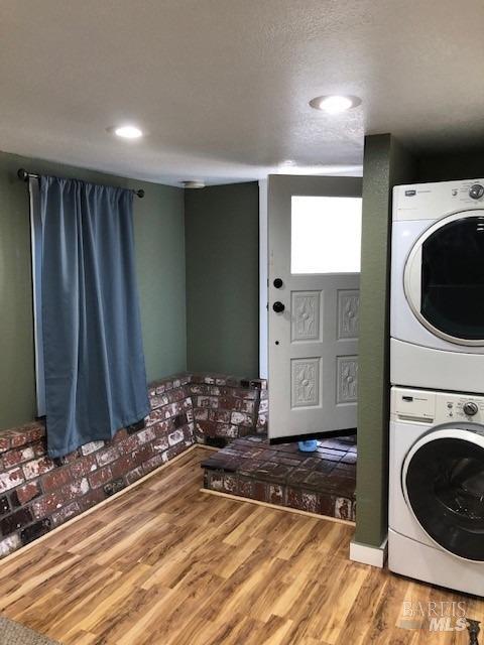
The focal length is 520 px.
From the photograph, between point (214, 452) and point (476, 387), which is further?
point (214, 452)

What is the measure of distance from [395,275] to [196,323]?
93.2 inches

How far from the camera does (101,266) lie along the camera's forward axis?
340 centimetres

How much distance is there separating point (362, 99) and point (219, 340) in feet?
9.00

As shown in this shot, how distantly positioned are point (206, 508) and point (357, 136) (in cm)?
233

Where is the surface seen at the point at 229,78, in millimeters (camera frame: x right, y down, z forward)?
(-40, -785, 1673)

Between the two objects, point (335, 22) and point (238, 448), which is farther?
point (238, 448)

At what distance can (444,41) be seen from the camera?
4.66ft

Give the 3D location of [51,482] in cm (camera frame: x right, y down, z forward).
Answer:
(-110, 93, 303)

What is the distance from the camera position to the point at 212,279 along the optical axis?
4.36 metres

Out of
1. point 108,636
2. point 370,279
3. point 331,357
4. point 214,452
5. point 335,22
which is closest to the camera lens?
point 335,22

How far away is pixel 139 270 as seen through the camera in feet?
13.0

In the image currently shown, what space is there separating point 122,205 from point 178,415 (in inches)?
66.7

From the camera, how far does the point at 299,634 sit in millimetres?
2135

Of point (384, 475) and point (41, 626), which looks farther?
point (384, 475)

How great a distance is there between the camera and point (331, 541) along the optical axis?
9.37 feet

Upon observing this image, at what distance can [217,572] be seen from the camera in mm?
2570

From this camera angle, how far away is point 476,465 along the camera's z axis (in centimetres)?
225

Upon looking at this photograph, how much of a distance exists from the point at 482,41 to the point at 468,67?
0.59ft

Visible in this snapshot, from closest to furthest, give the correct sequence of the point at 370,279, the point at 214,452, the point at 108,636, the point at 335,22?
the point at 335,22 < the point at 108,636 < the point at 370,279 < the point at 214,452

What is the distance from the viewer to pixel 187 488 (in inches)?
140

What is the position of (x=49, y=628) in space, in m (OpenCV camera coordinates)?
(-0.80, 1.28, 2.18)

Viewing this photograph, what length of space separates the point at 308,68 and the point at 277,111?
1.58 feet
